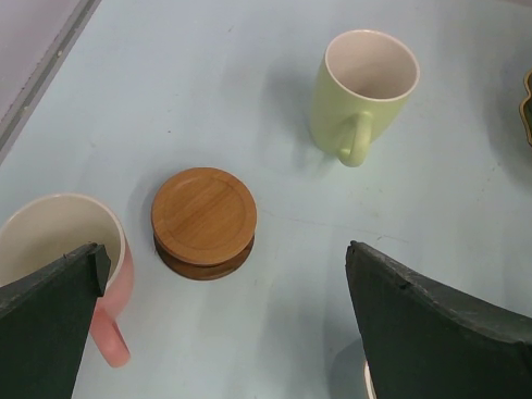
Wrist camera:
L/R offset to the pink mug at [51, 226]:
left: 12.1 cm
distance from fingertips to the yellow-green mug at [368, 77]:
31.5 cm
